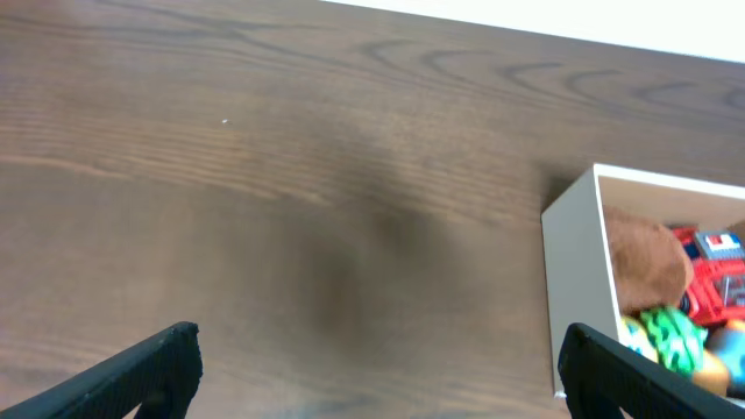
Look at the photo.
Query: Left or right of the gripper: the brown plush seen at (653, 268)?
Result: Right
Query: What's the depth to the brown plush seen at (653, 268)?
Result: Around 12.3 inches
